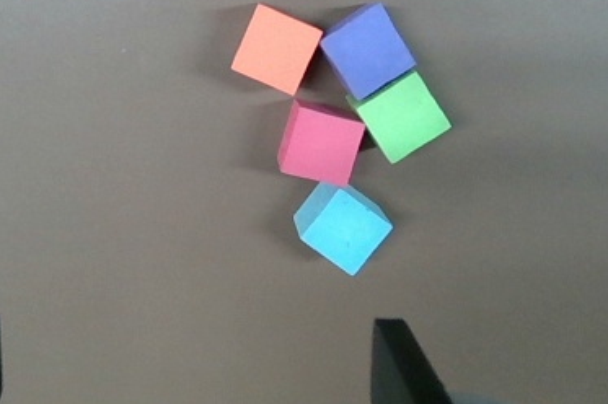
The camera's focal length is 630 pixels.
the orange block L/R of the gripper: right
approach-axis distance from the jaw tips to the orange block: 0.376 meters
